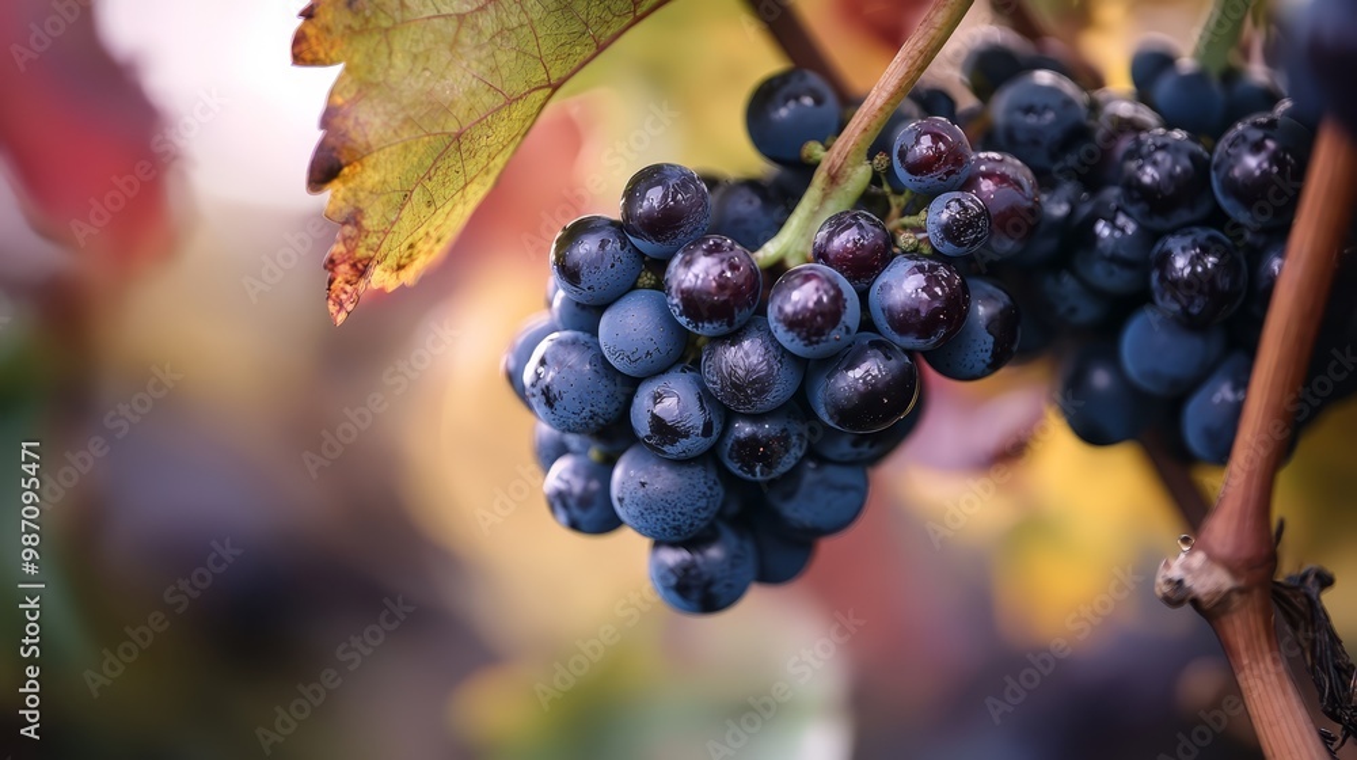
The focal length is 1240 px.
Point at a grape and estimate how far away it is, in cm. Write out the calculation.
Position in the image: (863, 386)
Opposite edges: (809, 401), (918, 371)
Size in the image = √((918 − 809)² + (401 − 371)²) = 113 px
Physical size ≈ 1.4 cm
Distance = focal length × physical size / size in the image = 1240 × 1.4 / 113 = 15.4 cm
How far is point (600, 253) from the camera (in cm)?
16.4
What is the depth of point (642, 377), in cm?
17.2
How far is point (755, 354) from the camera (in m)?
0.16
